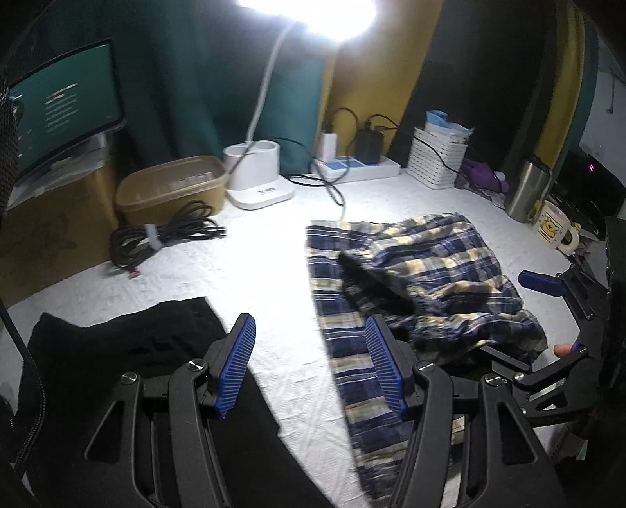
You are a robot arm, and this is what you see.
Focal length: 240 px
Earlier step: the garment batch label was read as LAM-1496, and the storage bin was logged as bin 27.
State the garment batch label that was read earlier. The garment batch label was LAM-1496.
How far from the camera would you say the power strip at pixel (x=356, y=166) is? 427 mm
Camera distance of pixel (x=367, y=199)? 389 mm
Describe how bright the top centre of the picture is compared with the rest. Much brighter, overexposed
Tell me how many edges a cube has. A cube has 12 edges.
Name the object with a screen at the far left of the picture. A monitor or laptop screen
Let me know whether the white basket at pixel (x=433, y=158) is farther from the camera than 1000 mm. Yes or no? No
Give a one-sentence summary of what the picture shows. Black gripper jaws with blue pads reach over a white-covered table holding a black cloth, a plaid garment, a lit lamp, a basket and other household items.
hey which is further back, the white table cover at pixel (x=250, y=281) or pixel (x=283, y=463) The white table cover at pixel (x=250, y=281)
